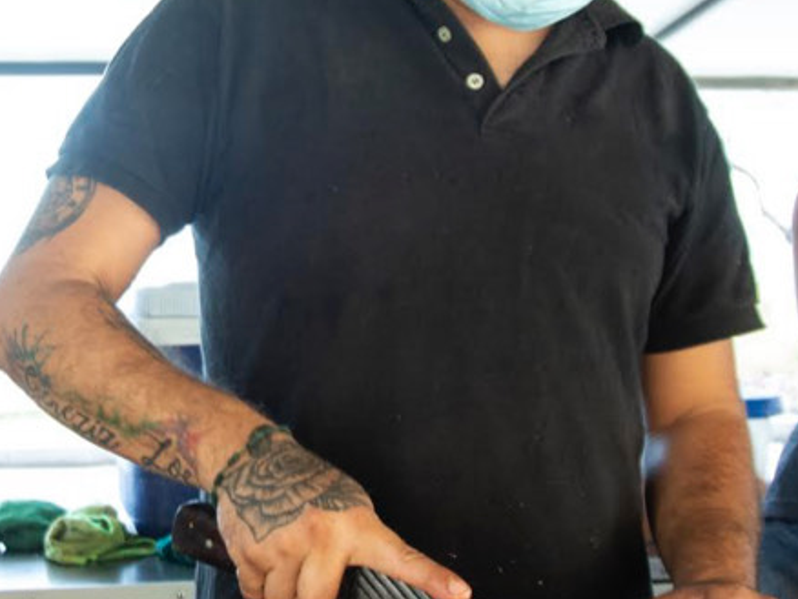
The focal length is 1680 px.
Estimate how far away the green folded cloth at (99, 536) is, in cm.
338.3
